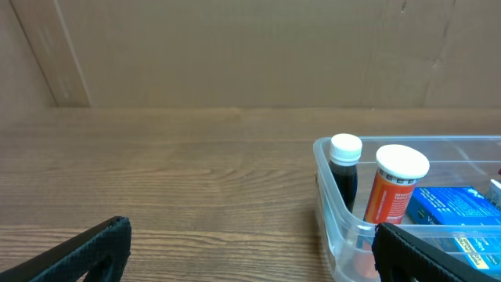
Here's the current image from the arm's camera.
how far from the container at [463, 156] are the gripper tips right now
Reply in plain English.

It measures 0.314 metres.

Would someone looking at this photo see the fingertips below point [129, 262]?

No.

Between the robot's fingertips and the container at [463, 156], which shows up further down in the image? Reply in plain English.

The robot's fingertips are further down in the image.

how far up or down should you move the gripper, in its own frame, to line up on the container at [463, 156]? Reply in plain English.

Move 0.071 metres down.

